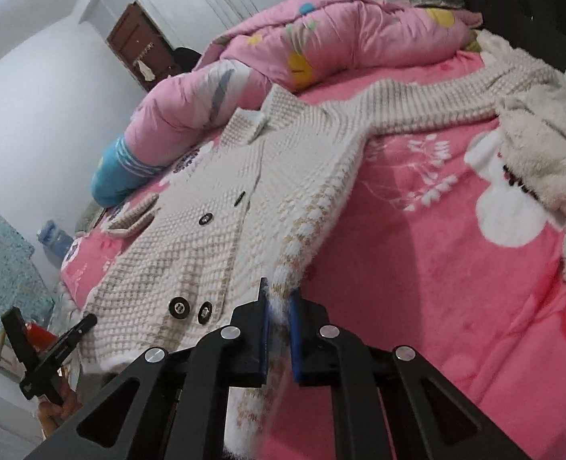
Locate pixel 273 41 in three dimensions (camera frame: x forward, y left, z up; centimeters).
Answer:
(54.8, 2.4, 53.0)

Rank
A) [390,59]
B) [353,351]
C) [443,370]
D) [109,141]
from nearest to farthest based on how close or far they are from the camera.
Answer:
[353,351]
[443,370]
[390,59]
[109,141]

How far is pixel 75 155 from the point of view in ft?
5.88

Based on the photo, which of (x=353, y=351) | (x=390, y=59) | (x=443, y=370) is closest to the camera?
(x=353, y=351)

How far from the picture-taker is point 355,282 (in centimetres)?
22.9

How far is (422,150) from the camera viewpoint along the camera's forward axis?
0.28 m

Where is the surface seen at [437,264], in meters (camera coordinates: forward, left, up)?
(0.193, -0.142, -0.032)

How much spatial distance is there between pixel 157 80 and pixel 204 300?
10.070 feet

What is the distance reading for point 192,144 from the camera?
86.0 centimetres

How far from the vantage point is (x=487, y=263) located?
6.49 inches

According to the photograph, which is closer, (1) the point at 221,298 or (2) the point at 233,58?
(1) the point at 221,298

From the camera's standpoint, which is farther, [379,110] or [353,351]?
[379,110]

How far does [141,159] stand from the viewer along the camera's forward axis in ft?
2.55

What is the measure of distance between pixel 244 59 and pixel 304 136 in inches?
17.04

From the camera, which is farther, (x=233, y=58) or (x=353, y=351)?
(x=233, y=58)

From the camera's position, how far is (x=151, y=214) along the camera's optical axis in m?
0.53

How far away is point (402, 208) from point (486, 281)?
0.409 ft

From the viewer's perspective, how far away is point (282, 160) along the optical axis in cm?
39.7

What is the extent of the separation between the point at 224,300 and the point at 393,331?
176mm

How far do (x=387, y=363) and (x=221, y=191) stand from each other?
1.353ft

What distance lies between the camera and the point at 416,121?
30.6 centimetres

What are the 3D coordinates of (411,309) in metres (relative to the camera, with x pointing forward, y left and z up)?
(0.182, -0.110, -0.068)

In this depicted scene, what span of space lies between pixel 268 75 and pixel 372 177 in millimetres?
518
